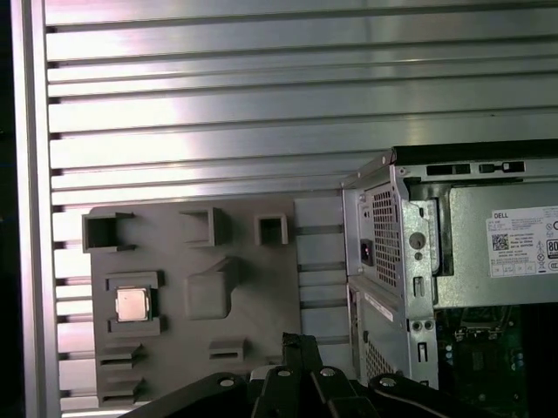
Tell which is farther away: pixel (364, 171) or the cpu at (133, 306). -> The more distant is the cpu at (133, 306).
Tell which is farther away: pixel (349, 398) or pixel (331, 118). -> The more distant is pixel (331, 118).
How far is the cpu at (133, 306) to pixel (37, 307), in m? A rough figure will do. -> Around 0.12 meters, point to point.
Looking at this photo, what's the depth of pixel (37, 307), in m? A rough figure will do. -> It's about 0.37 meters away.
